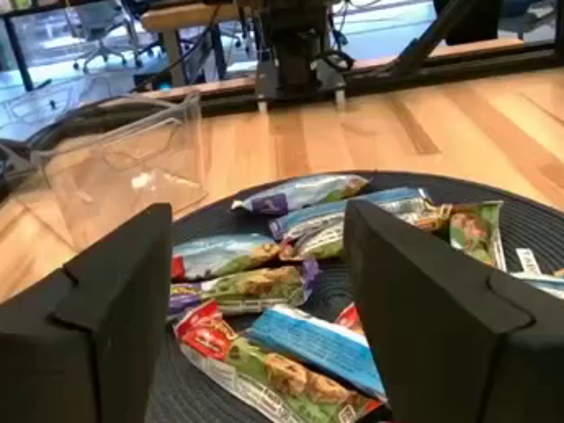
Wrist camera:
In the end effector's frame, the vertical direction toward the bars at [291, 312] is down.
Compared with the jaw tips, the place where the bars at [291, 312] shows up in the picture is lower.
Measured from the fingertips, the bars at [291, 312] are 23.0 cm away.
